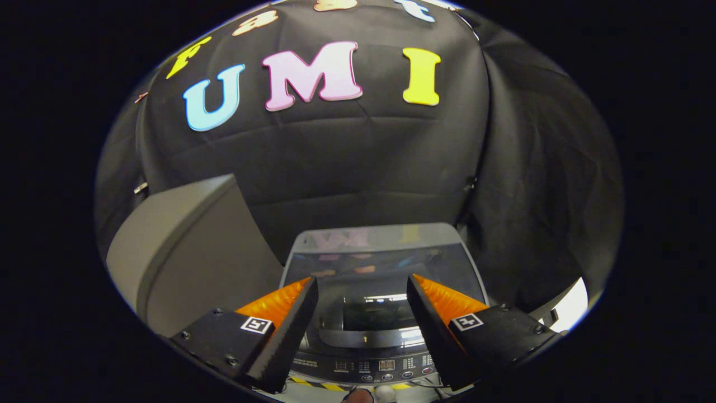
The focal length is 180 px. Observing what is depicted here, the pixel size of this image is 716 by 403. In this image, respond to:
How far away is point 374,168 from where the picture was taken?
0.709 metres

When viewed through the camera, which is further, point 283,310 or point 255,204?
point 255,204

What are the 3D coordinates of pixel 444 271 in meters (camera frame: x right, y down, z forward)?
(0.170, 0.146, 0.326)

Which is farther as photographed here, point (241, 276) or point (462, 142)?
point (462, 142)

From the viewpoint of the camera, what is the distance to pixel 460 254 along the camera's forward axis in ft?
1.141

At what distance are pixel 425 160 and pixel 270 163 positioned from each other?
63.3cm

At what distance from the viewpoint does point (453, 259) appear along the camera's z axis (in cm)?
34.1

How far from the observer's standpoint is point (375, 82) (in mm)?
500

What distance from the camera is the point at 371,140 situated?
0.640 meters

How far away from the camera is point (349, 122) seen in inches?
23.20

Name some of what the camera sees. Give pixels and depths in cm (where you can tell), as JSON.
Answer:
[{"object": "yellow-and-black striped strip", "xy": [330, 385]}, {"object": "washing machine", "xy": [380, 314]}, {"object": "small square black-and-white marker tag", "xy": [256, 324], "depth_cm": 6.1}, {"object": "control panel", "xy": [363, 368]}, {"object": "grey box", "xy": [184, 252]}]

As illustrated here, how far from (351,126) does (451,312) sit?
2.190ft

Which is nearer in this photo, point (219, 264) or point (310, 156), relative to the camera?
point (219, 264)

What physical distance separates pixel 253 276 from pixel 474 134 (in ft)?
3.096

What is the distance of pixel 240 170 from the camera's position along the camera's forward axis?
2.081 ft

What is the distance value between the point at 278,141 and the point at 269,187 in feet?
0.747

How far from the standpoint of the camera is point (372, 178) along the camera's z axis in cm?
73.5

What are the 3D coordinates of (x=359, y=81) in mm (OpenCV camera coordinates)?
(-8, -513, 495)
